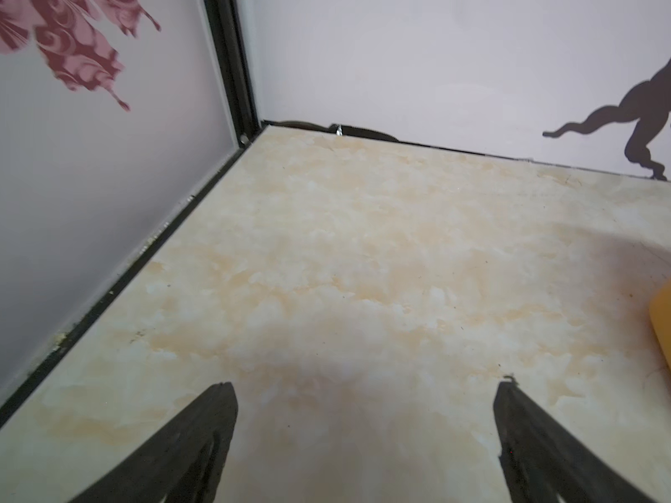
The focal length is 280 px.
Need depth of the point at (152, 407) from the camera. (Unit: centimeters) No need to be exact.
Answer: Approx. 18 cm.
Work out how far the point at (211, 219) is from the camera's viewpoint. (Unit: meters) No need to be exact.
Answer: Approx. 0.29 m.
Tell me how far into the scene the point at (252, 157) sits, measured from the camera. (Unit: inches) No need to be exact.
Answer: Approx. 14 in.
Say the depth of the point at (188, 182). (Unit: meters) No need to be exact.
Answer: Approx. 0.37 m.
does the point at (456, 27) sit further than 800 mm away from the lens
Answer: No.
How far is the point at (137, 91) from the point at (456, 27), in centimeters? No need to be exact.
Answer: Approx. 38 cm.
